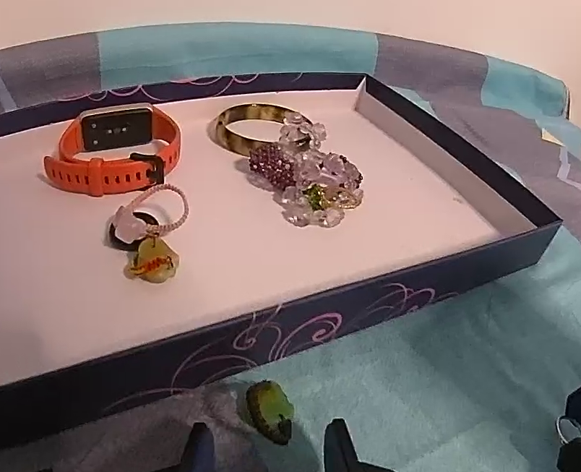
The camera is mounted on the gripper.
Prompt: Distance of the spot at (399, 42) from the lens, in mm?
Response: 423 mm

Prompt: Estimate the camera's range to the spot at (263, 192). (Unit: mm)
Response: 227 mm

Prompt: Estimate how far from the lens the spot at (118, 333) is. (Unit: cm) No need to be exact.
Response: 15 cm

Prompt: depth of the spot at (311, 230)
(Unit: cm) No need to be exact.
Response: 21 cm

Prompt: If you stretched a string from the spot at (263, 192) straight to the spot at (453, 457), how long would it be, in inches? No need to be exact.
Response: 6 in

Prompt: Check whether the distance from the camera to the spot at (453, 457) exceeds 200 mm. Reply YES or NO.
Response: NO

